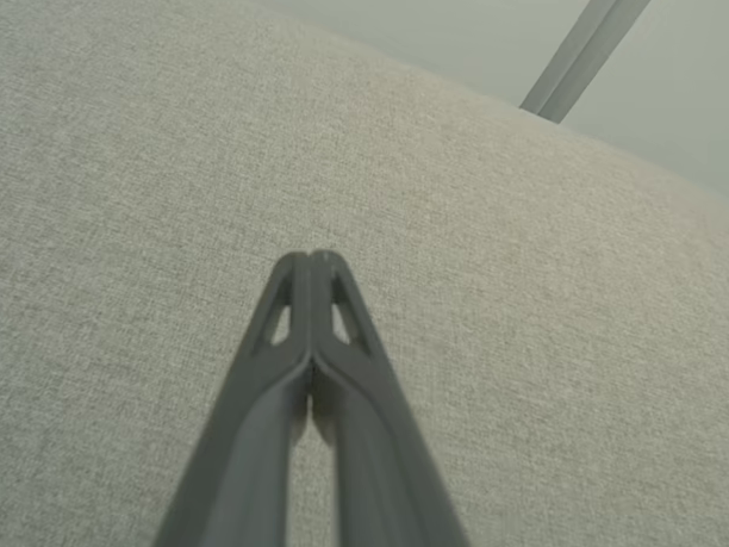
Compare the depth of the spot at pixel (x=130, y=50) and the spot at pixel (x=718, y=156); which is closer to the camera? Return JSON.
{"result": "spot at pixel (x=130, y=50)"}
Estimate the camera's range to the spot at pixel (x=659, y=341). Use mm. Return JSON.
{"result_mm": 284}
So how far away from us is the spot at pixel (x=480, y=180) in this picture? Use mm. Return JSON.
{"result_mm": 323}
